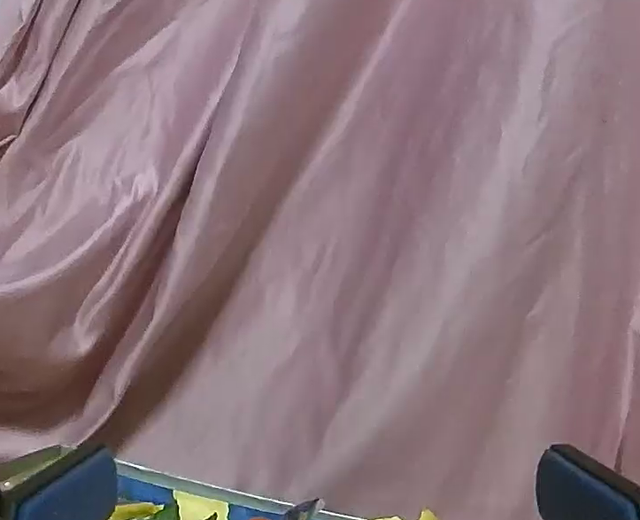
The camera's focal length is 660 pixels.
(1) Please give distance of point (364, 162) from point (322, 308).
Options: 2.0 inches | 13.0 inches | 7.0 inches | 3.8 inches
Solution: 7.0 inches
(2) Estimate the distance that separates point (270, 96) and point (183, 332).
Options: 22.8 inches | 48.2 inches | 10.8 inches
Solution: 10.8 inches
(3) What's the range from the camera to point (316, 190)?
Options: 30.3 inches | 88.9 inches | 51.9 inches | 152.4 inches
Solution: 30.3 inches
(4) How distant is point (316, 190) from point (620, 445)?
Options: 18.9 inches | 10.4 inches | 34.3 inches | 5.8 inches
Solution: 18.9 inches
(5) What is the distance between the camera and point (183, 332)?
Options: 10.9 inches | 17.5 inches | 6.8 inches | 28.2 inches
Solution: 28.2 inches
